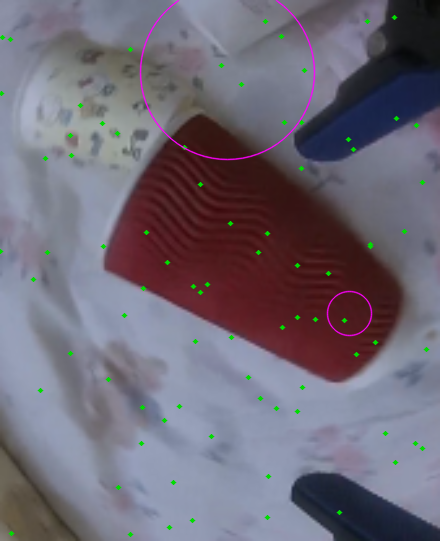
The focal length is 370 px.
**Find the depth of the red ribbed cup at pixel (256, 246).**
The red ribbed cup at pixel (256, 246) sits about 13.3 cm away.

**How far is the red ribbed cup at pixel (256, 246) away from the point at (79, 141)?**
It comes to 9.6 cm.

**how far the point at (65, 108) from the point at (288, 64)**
Roughly 11.8 cm.

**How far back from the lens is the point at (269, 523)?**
22.1 cm from the camera.

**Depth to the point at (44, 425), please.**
22.1 cm, roughly.

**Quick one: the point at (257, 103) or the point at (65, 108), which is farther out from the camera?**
The point at (257, 103), by depth.

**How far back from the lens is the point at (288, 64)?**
Looks like 18.1 cm.

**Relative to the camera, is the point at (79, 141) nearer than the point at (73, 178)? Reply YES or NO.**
YES

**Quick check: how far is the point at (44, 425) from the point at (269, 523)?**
They're about 17.6 cm apart.

